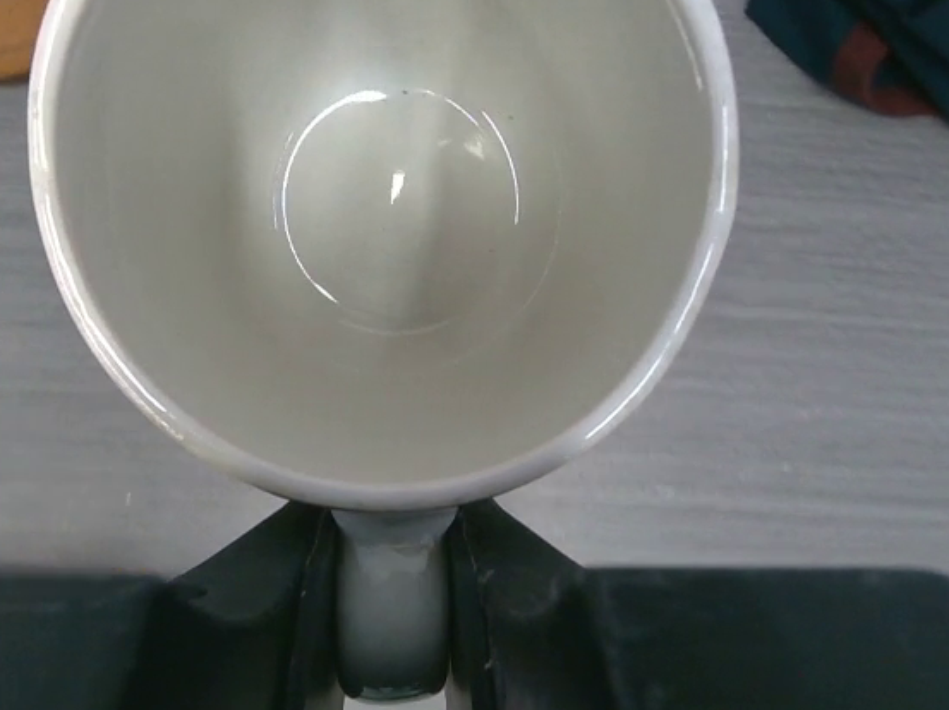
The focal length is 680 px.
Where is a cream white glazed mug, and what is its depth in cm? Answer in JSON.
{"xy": [385, 222], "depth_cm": 13.8}
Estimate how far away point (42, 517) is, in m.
0.30
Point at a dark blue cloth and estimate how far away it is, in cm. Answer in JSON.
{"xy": [872, 31], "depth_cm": 28.1}
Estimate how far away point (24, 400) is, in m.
0.30
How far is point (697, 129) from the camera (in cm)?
8.2
